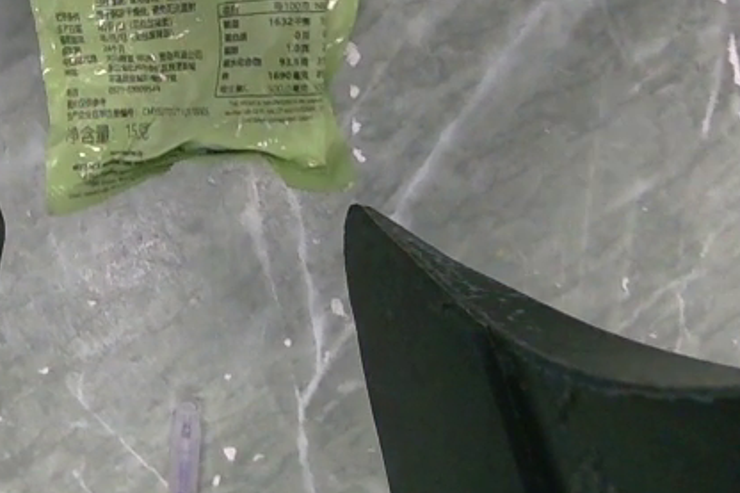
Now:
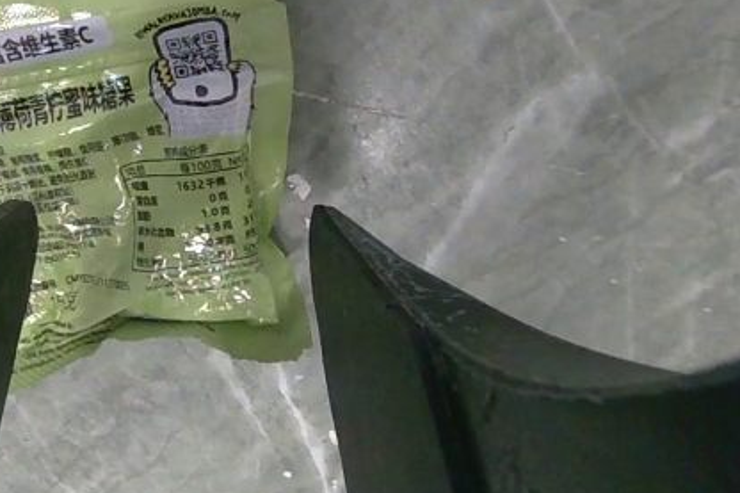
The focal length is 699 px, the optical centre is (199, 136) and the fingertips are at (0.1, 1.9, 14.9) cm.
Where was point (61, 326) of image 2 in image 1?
[130, 154]
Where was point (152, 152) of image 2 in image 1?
out of view
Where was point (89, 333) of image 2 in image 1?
[158, 159]
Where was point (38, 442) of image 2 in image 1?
[66, 290]
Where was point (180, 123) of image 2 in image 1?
out of view
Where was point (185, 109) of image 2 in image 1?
out of view
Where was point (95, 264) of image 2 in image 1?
[173, 97]
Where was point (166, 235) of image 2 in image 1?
[252, 64]
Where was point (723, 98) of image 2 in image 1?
[676, 23]
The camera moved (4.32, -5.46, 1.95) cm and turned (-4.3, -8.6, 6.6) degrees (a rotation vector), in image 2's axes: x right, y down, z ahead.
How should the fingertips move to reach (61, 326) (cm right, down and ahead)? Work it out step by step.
Match in image 1: (130, 154)
Lens distortion: small
Corrected for the turn = (130, 154) rotated by (4.3, 8.6, -6.6) degrees = (234, 103)
Disparity in y = 103 − 326 = -223 px
Pixels from centre = 103 − 136 = -33 px
Depth = (focal length × move down − pixels from centre × move ahead) ÷ disparity = (699 × (-5.46) − (-33) × 1.95) ÷ (-223) = (-3816.54 − (-64.35)) ÷ (-223) = -3752.19 ÷ (-223) = 16.8 cm
Right of the camera = (x − centre x) × depth ÷ focal length = (61 − 199) × 16.8 ÷ 699 = -3.3 cm
Down from the camera = (y − centre y) × depth ÷ focal length = (326 − 136) × 16.8 ÷ 699 = 4.6 cm
Offset = (right, down, depth) − fingertips = (-3.3, 4.6, 16.8) − (0.1, 1.9, 14.9) = (-3.4, 2.7, 1.9) cm
Between the fingers? no
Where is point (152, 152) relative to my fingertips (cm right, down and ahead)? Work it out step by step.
Match in image 1: out of view, so can't triangulate
Depth by eye ≈ 14.8 cm
Right of the camera = (x − centre x) × depth ÷ focal length = (152 − 199) × 14.8 ÷ 699 = -1.0 cm
Down from the camera = (y − centre y) × depth ÷ focal length = (152 − 136) × 14.8 ÷ 699 = 0.3 cm
Offset = (right, down, depth) − fingertips = (-1.0, 0.3, 14.8) − (0.1, 1.9, 14.9) = (-1.1, -1.6, -0.1) cm
Between the fingers? maybe
